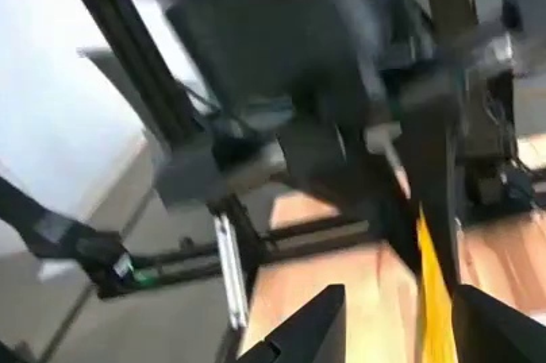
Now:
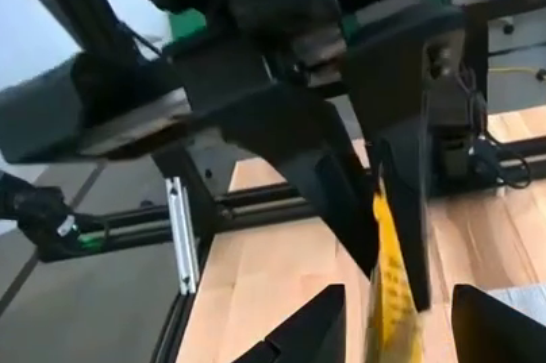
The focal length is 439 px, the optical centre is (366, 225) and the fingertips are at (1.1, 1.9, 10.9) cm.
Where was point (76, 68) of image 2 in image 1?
[215, 148]
